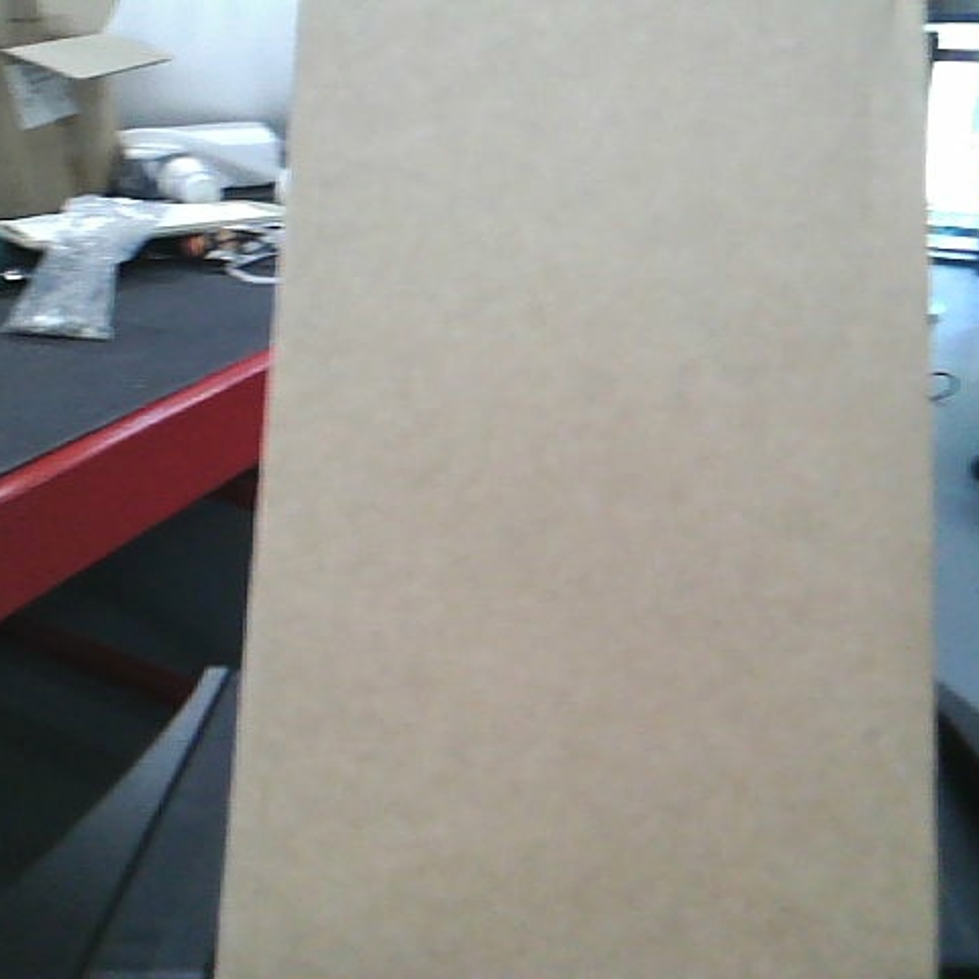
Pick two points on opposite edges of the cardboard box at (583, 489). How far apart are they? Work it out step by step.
Real size ≈ 5.1 cm
Edges: (260, 489), (931, 489)
Apparent size = 931 − 260 = 671 px
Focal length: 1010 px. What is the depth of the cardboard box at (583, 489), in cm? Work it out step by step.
Distance = focal length × real size / apparent size = 1010 × 5.1 / 671 = 7.7 cm
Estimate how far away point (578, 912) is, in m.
0.072
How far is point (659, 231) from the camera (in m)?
0.078
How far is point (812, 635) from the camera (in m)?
0.074
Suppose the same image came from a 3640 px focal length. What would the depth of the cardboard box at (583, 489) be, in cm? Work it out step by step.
Distance = focal length × real size / apparent size = 3640 × 5.1 / 671 = 27.7 cm
